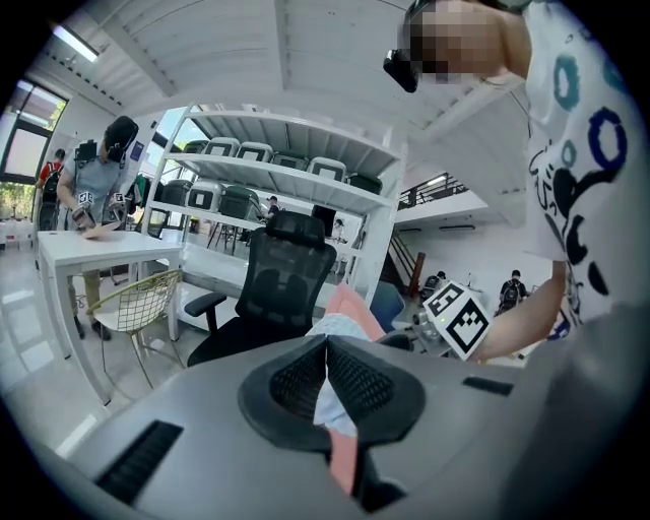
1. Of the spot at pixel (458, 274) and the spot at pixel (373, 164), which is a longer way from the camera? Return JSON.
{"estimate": "spot at pixel (458, 274)"}
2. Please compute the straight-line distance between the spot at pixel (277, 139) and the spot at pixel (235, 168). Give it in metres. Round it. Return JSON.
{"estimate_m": 0.5}
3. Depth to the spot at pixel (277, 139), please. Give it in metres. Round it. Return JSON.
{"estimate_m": 1.2}
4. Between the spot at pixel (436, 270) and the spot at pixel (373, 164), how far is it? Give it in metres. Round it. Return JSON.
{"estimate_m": 4.9}
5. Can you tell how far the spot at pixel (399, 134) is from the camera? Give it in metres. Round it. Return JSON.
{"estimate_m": 1.5}
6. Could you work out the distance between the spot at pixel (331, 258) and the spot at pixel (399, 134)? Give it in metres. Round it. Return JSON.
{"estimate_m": 1.9}
